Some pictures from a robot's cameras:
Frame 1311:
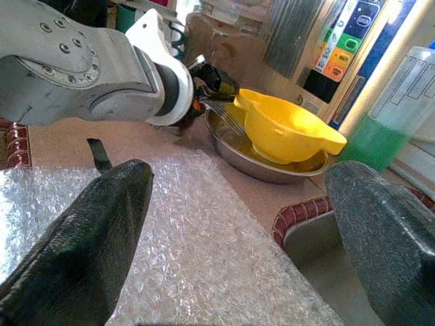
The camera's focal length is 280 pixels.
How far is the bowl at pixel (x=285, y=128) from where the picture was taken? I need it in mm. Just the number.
294
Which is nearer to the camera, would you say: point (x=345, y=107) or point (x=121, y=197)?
point (x=121, y=197)
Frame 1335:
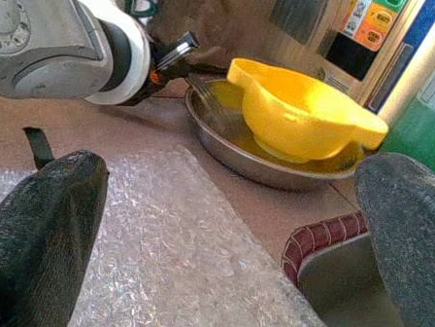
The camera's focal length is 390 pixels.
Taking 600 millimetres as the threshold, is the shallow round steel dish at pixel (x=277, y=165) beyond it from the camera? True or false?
false
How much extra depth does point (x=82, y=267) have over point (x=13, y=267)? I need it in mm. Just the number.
27
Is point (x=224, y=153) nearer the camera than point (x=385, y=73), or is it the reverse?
point (x=224, y=153)
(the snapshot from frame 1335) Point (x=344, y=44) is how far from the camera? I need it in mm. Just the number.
420
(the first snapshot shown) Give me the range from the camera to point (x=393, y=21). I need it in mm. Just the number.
324
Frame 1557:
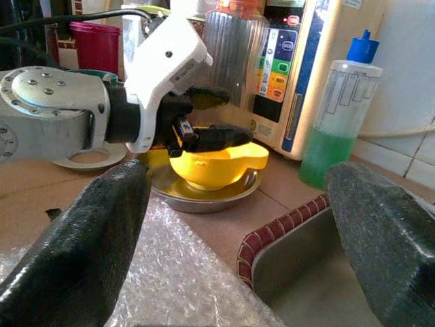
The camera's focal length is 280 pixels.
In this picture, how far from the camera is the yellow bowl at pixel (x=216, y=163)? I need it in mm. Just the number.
304
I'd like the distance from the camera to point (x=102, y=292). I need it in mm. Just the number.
63
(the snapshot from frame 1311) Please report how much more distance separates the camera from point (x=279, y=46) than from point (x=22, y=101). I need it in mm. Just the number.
269
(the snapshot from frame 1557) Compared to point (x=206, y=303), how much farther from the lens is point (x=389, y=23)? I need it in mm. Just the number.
251
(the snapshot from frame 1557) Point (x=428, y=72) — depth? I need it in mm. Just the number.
415
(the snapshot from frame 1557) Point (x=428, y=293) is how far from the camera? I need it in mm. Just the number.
56
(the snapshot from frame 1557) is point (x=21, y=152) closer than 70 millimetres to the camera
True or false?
false
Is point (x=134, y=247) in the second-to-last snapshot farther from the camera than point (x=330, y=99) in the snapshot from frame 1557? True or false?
false
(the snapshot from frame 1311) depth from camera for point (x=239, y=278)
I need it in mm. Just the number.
175
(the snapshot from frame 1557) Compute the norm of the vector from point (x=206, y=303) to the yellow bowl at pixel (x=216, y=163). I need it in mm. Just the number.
149
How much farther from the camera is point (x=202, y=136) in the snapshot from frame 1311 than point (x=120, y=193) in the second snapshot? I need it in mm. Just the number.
111
